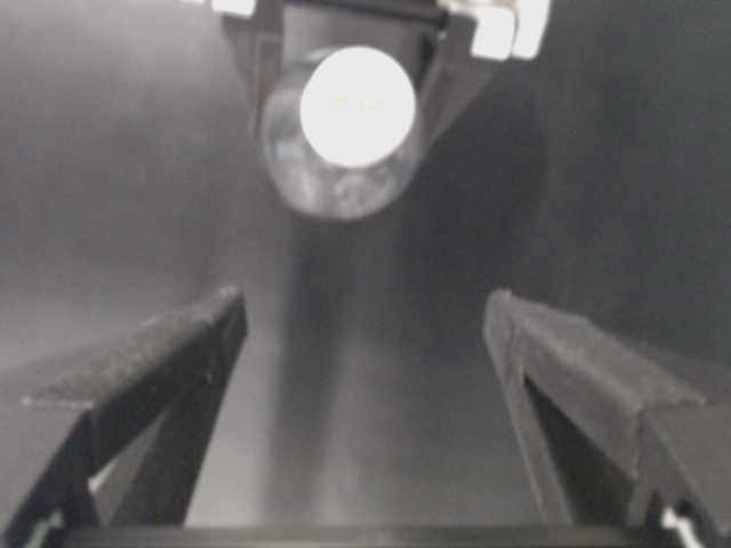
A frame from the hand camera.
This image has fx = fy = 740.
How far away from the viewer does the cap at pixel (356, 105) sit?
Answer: Somewhere near 224 mm.
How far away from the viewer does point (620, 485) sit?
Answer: Somewhere near 118 mm.
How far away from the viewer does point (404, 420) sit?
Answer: Somewhere near 376 mm.
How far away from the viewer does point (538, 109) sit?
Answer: Somewhere near 378 mm.
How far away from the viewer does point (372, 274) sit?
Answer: Somewhere near 376 mm.
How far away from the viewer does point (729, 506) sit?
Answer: Somewhere near 76 mm.
